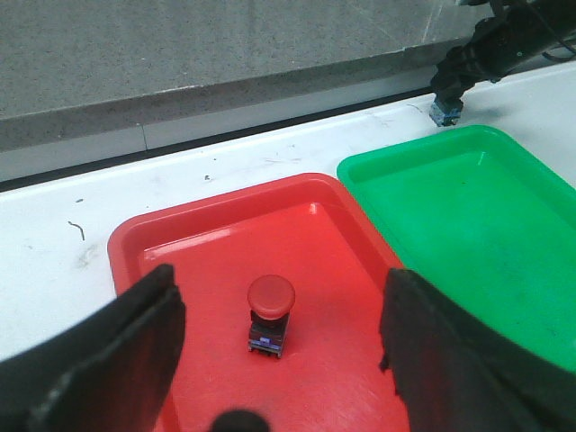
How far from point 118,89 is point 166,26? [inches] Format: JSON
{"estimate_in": 6.4}

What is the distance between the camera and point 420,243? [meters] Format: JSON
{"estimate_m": 0.494}

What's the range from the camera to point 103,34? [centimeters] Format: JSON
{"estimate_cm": 59.0}

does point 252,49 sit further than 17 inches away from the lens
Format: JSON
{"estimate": true}

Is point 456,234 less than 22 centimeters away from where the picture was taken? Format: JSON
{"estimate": false}

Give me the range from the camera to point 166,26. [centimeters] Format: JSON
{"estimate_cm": 61.8}

